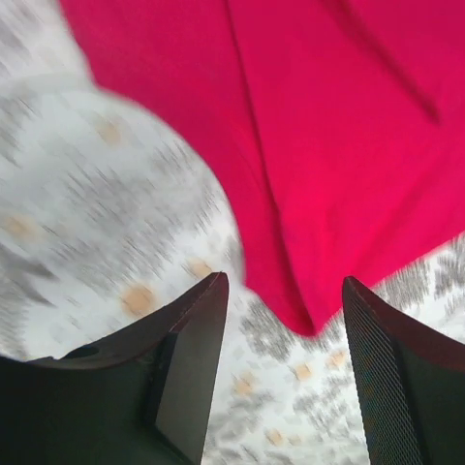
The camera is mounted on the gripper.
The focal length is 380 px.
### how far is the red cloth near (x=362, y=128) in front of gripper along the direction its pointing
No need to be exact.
Roughly 12cm ahead of the tips.

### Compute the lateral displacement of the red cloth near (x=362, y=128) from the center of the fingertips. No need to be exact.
Roughly 5cm to the right.

